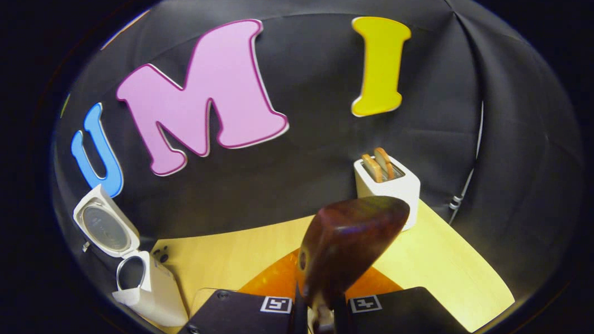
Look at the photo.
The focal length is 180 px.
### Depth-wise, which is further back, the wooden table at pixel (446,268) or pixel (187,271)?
pixel (187,271)

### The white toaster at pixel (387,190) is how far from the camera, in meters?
0.357 meters

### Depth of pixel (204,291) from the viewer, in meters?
0.260 meters

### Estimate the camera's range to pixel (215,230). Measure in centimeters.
56.9 centimeters

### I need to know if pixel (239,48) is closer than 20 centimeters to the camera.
no

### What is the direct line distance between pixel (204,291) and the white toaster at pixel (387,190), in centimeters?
48.4 centimeters

